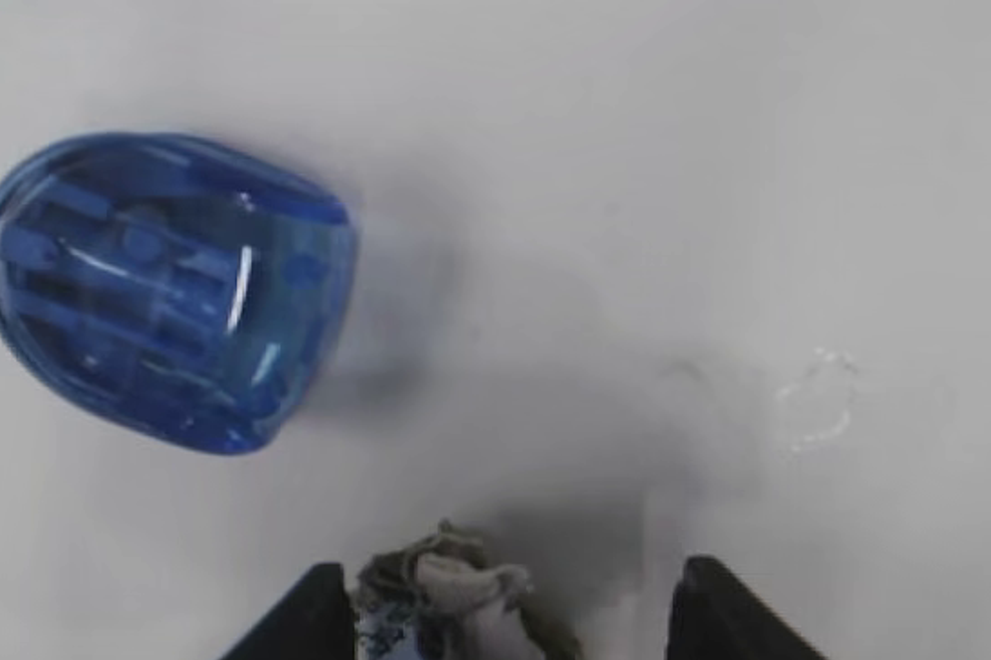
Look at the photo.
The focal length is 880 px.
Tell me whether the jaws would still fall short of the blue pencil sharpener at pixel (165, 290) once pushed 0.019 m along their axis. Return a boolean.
False
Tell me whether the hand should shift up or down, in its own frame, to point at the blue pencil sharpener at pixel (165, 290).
Up
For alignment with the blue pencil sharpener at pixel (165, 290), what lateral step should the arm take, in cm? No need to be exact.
Left: 4 cm
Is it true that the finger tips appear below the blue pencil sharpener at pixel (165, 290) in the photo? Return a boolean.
True
